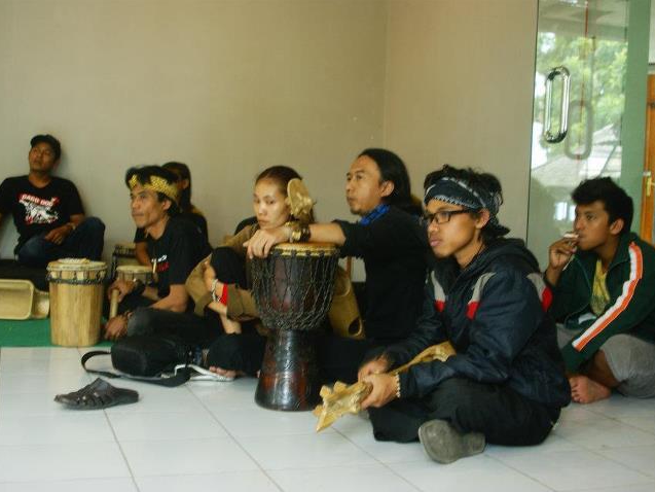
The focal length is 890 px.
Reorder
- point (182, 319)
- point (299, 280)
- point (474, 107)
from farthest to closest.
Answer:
point (474, 107) > point (182, 319) > point (299, 280)

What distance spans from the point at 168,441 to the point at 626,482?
1.44 m

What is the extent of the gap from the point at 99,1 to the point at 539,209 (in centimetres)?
401

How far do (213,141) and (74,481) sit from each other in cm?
517

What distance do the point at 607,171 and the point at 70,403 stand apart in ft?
9.27

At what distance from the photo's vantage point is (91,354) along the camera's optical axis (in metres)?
4.01

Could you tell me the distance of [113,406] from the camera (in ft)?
11.0

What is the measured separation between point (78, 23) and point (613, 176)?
177 inches

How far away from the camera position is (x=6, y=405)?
3.34m

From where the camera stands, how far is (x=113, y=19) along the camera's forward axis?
712 cm

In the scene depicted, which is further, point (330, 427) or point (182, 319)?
point (182, 319)

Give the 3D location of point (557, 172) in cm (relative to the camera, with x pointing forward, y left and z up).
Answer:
(496, -129, 41)

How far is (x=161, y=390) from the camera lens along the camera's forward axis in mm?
3669

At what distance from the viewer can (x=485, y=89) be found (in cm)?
593

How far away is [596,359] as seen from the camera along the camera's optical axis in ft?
12.6

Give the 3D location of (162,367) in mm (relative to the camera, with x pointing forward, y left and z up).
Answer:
(3823, 708, -524)

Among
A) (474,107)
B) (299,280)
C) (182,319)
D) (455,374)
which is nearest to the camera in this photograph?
(455,374)

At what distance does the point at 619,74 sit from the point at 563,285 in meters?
1.13

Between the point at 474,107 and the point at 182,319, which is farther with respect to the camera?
the point at 474,107

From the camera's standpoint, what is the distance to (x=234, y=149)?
747cm

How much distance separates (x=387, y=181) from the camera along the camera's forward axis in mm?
3762

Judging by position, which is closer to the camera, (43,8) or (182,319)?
(182,319)

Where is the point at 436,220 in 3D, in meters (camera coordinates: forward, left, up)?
(3.01, -0.37, 0.09)
